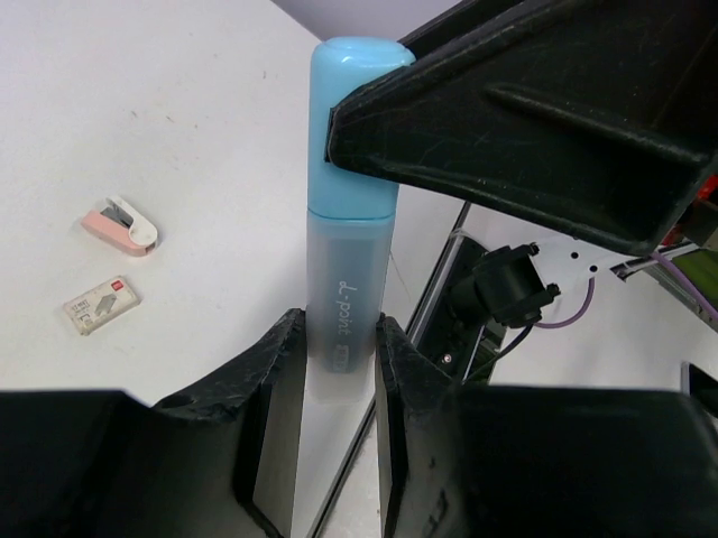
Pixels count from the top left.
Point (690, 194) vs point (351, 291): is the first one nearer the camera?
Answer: yes
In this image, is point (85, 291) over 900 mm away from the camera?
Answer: no
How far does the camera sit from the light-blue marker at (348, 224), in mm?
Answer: 114 mm
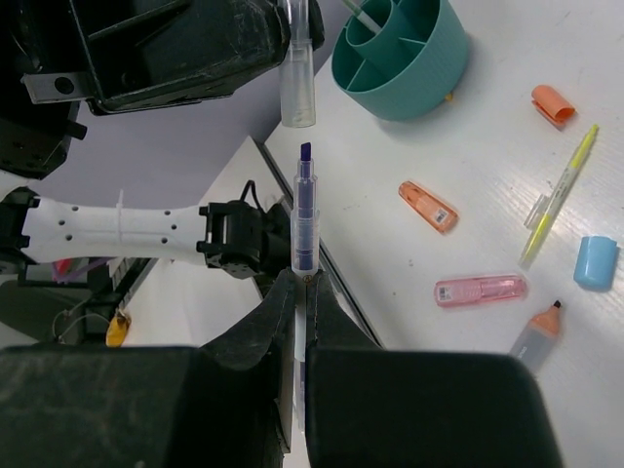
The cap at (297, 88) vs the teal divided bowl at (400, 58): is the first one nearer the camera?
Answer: yes
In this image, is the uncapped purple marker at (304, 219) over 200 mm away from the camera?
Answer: no
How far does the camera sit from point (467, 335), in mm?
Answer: 374 mm
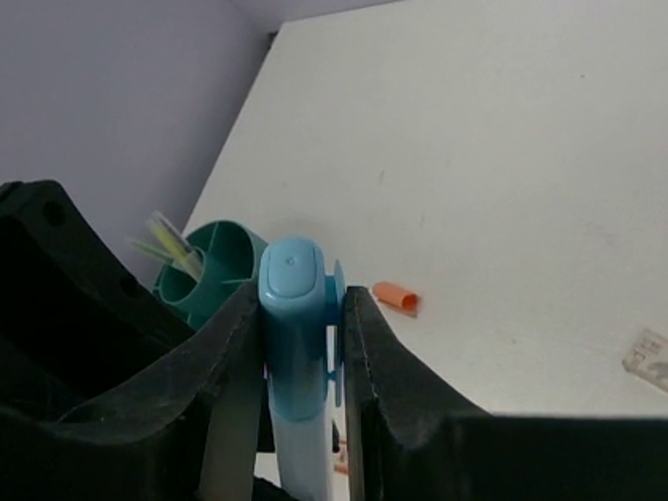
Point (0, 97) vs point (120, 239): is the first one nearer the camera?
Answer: yes
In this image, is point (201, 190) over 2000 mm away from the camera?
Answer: no
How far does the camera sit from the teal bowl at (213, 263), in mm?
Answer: 623 mm
